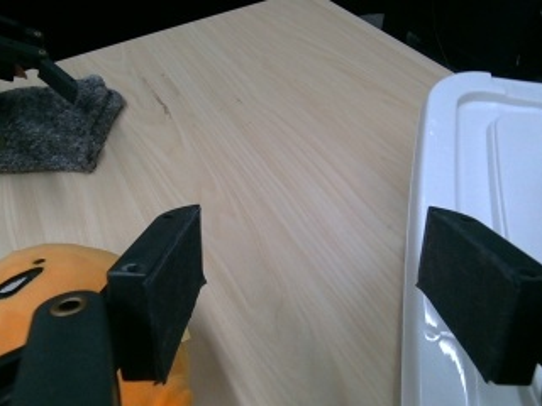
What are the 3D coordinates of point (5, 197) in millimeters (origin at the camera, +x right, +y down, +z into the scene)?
(-257, -6, 358)

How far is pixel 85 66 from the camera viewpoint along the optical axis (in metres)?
0.504

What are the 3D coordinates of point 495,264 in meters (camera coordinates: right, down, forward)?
(0.045, 0.012, 0.073)

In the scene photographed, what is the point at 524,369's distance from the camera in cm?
7.1

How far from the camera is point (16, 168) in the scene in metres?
0.367

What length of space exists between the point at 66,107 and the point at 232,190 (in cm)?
20.6

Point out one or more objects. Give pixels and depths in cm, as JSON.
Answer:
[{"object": "plush toy", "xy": [9, 288], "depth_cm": 18.4}, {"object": "white lid", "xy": [510, 170], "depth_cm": 18.0}]

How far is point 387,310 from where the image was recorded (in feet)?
0.890

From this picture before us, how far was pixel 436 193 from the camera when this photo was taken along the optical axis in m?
0.167

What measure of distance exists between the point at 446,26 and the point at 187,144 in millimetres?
1521

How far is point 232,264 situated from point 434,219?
0.738 feet

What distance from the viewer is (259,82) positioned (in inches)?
18.30

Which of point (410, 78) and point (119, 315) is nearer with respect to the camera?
point (119, 315)

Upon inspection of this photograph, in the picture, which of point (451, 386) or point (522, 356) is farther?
point (451, 386)

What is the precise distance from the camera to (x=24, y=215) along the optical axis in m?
0.343

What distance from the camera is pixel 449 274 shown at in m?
0.087

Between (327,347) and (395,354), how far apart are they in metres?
0.046
